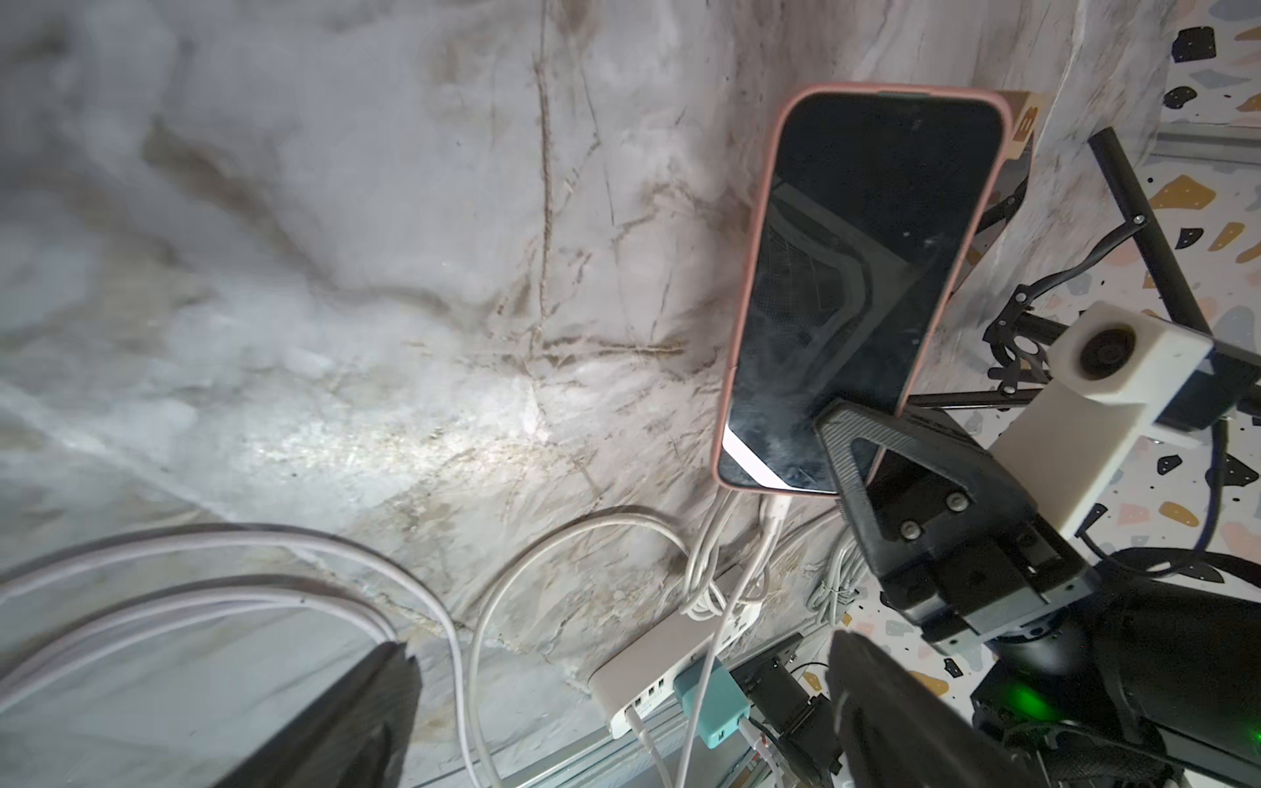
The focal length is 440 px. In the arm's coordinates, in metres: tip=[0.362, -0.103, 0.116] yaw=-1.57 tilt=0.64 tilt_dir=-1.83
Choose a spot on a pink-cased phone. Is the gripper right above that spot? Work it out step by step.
Pink-cased phone: at (759, 211)
Spot straight below the gripper: (462, 419)
Error right in the picture ≈ 0.104 m
Error up in the picture ≈ 0.060 m
Picture right, in the arm's axes = (cos(yaw), sin(yaw)) = (cos(-1.57), sin(-1.57)) = (0.001, -1.000)
Picture up, in the arm's axes = (-sin(yaw), cos(yaw)) = (1.000, 0.001)
Move = error right * picture right + error up * picture up = 0.104 * (0.001, -1.000) + 0.060 * (1.000, 0.001) = (0.060, -0.104) m
New position = tip + move = (0.362, -0.103) + (0.060, -0.104) = (0.422, -0.207) m
Distance to move = sqrt(0.060^2 + (-0.104)^2) = 0.120 m
Lined up (within 0.02 m)? 0.120 >= 0.02, so no
